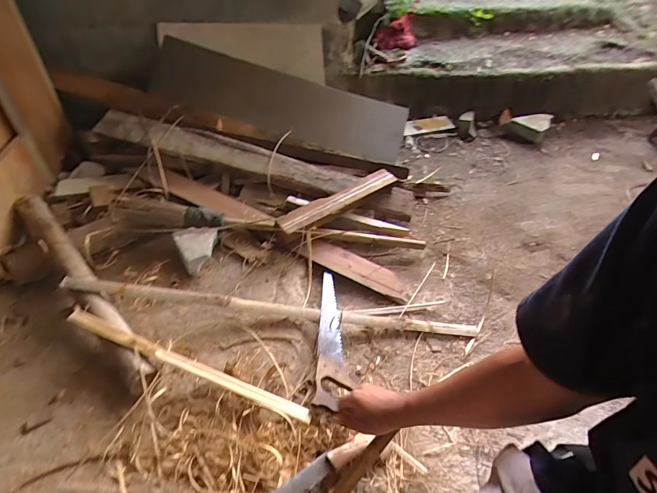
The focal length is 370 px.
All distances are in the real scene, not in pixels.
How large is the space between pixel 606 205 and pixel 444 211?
23.05 inches

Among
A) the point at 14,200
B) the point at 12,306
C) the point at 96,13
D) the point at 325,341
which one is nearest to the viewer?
the point at 325,341

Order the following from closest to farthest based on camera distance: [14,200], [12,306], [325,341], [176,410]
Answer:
[176,410] → [325,341] → [12,306] → [14,200]

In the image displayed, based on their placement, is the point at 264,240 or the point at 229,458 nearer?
the point at 229,458

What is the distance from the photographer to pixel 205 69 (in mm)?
1474

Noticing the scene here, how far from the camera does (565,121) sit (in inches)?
68.54

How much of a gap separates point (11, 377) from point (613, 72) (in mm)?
2441

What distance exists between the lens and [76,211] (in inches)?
45.30

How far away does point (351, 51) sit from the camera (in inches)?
62.62

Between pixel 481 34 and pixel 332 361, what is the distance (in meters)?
1.865

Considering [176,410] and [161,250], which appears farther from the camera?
[161,250]

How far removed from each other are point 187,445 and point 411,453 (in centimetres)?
42.2

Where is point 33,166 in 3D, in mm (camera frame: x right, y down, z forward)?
(-919, -249, 1158)

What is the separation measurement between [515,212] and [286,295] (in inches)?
34.14

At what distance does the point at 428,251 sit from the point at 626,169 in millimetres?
1016

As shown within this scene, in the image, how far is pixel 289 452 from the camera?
26.75 inches

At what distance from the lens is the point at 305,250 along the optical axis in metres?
1.047

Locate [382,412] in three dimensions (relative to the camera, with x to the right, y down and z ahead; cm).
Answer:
(8.6, 26.5, 59.2)

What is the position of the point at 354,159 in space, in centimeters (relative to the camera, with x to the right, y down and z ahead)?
(9.0, -30.5, 129.8)

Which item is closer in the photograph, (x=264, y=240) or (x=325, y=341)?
(x=325, y=341)

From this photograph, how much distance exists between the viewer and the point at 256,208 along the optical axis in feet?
3.727

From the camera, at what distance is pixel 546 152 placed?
5.232ft

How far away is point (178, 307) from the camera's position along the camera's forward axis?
916 mm
